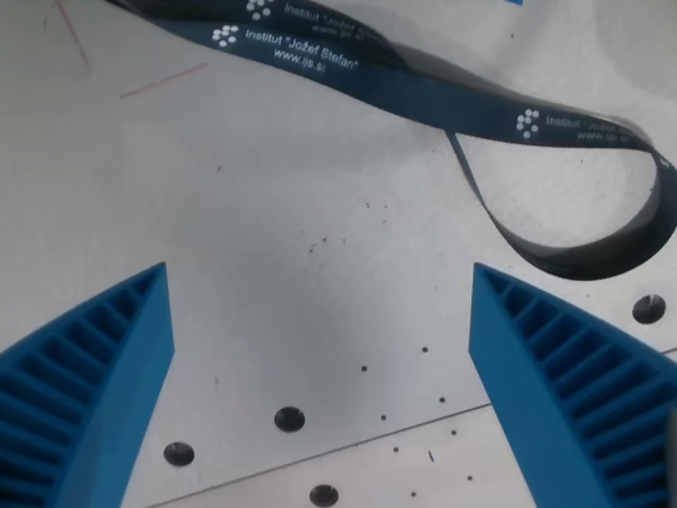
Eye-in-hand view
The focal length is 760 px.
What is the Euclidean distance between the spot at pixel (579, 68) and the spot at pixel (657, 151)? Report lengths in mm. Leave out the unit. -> 61
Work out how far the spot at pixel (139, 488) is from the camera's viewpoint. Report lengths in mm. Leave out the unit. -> 460
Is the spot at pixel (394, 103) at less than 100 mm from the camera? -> no
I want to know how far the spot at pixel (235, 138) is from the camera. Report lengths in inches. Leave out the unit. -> 14.7
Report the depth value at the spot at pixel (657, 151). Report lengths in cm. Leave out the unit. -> 38.7
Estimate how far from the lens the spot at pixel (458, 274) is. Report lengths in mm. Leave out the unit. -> 409
